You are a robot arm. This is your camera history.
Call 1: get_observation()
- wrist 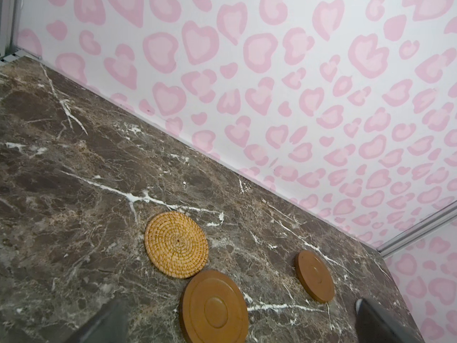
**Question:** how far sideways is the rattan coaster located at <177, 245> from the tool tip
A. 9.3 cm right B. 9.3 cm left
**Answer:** B.

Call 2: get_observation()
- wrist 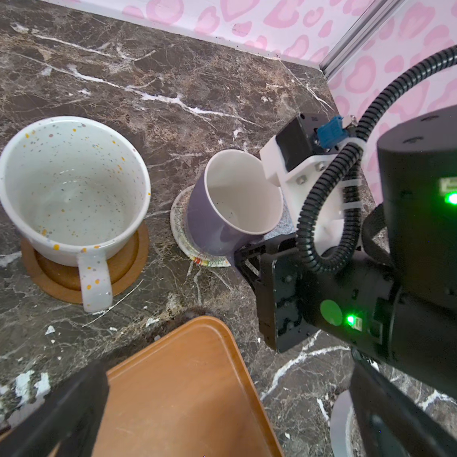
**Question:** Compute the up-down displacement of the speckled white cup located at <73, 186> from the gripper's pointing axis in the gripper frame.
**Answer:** 1.1 cm up

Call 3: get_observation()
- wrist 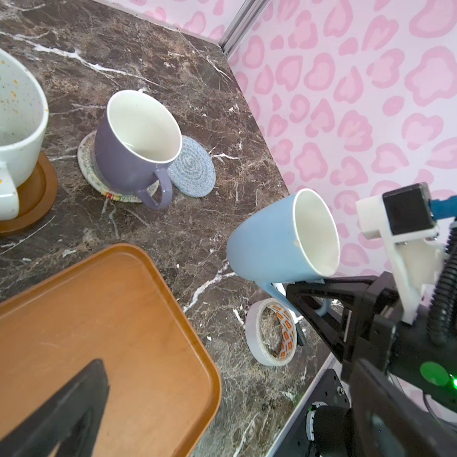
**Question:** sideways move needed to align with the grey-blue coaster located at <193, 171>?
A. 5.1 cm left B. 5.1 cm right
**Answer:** A.

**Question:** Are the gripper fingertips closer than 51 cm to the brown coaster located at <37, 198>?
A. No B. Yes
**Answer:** B.

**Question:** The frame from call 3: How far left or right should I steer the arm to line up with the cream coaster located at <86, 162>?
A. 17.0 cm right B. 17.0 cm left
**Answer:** B.

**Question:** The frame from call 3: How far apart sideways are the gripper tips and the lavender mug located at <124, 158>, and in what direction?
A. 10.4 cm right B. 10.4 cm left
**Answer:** B.

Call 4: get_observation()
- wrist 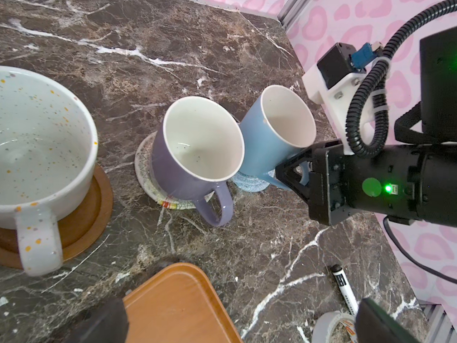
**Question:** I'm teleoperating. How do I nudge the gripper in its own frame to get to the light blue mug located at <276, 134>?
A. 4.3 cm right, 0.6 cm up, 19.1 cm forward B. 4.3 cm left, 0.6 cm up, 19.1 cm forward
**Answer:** A.

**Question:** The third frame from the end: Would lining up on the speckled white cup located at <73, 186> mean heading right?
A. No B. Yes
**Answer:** A.

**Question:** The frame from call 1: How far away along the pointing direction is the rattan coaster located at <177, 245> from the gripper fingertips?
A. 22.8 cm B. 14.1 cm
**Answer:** A.

